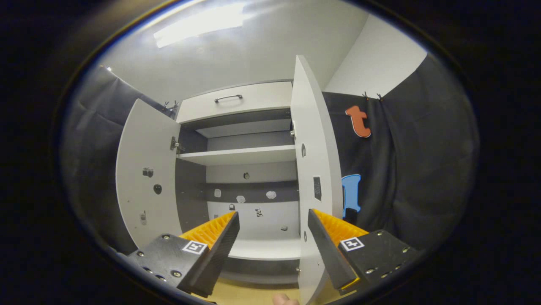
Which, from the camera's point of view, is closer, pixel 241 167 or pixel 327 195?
pixel 327 195

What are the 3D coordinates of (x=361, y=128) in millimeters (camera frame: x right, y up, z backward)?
(642, 220, -788)

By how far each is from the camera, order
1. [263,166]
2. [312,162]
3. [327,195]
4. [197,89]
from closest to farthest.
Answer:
[327,195]
[312,162]
[263,166]
[197,89]

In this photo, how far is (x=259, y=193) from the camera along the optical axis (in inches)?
28.73

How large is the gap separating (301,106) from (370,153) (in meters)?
0.80

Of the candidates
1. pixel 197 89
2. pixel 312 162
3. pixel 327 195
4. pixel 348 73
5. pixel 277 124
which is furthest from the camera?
pixel 197 89

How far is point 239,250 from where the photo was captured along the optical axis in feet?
1.56

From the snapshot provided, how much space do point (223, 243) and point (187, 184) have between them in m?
0.57

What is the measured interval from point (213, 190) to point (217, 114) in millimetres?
511

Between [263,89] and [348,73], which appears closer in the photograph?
[263,89]

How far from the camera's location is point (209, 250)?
6.5 centimetres

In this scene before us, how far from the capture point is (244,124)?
0.59 metres

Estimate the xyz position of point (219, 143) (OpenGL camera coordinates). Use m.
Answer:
(-0.299, 0.078, -0.750)

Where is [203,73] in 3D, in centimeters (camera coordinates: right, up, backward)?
(-91.2, 126.7, -137.1)

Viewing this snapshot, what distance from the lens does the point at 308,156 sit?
256 mm

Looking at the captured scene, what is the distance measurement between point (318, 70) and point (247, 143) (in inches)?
72.33

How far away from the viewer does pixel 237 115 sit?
1.595ft

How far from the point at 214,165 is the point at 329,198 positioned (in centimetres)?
73.5

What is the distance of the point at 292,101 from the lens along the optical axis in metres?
0.39

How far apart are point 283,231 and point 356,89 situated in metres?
1.73

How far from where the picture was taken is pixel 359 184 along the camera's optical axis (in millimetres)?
740

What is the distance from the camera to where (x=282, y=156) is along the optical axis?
0.57 m

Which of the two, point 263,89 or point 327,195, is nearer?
point 327,195
